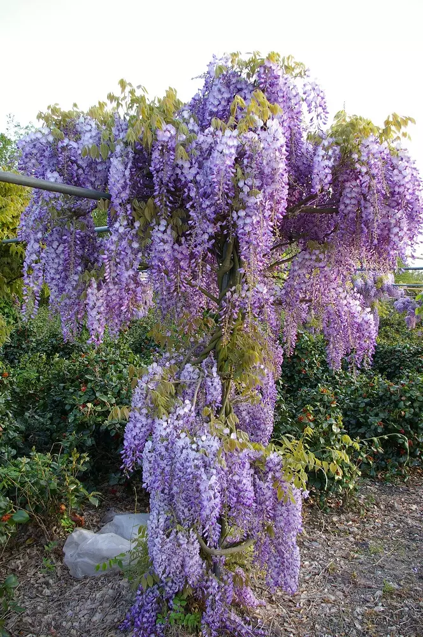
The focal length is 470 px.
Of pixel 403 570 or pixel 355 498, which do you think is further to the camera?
pixel 355 498

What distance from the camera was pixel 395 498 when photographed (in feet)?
12.1

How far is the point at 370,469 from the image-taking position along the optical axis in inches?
155

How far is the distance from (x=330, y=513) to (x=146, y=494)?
1.36 metres

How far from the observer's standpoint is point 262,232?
186 cm

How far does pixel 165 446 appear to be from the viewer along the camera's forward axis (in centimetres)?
193

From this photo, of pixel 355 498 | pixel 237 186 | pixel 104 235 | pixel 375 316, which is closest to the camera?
pixel 237 186

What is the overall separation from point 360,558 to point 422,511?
887 mm

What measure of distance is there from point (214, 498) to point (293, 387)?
3.17m

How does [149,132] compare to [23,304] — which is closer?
[149,132]

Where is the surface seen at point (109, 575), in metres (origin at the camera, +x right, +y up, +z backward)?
(-0.56, -1.42, -2.58)

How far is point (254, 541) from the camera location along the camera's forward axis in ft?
7.22

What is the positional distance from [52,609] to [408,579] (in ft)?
6.38

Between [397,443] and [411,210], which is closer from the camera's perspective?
[411,210]

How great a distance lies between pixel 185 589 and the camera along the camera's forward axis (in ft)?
6.86

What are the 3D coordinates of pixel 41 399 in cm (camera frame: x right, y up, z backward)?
(-152, -72, -416)

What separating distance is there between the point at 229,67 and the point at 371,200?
0.81 meters

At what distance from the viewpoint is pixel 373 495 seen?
3703mm

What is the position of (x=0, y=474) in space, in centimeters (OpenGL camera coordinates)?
(-128, -95, -284)

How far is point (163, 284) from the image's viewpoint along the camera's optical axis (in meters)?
2.05

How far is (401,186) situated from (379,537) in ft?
7.79

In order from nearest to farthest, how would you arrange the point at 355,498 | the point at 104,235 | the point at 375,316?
1. the point at 104,235
2. the point at 355,498
3. the point at 375,316

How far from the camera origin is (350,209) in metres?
2.08
